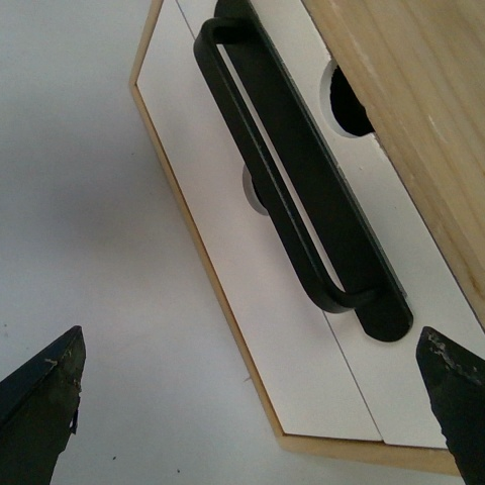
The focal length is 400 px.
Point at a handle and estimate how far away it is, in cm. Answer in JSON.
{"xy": [373, 292], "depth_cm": 17.9}
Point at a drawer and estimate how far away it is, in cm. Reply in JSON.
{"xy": [329, 381], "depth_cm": 23.6}
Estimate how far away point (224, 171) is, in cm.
27.5
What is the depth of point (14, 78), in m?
0.340
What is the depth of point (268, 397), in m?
0.305
